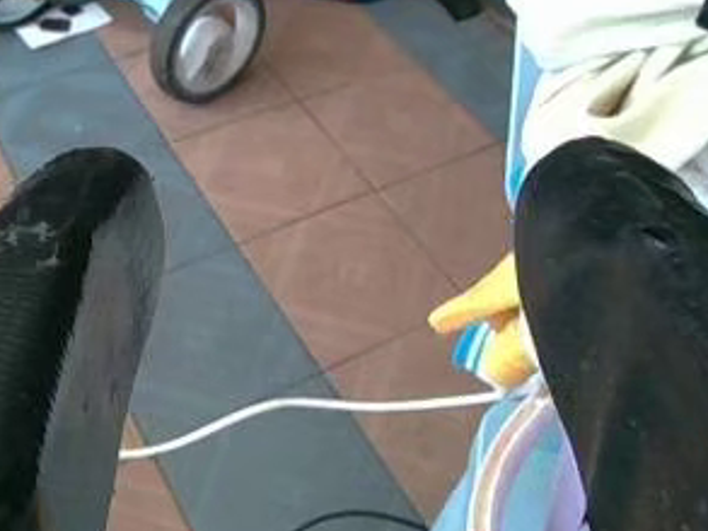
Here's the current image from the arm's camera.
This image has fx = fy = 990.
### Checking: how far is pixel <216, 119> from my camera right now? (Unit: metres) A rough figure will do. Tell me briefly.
The depth is 1.3 m.

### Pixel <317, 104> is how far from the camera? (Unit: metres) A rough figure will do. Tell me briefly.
Roughly 1.3 m from the viewpoint.

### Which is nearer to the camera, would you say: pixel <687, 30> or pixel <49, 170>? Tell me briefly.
Pixel <49, 170> is closest.

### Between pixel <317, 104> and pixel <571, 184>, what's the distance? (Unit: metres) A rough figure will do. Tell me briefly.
I'd say 1.2 m.

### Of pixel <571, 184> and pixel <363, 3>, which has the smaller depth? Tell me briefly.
Pixel <571, 184> sits closer.

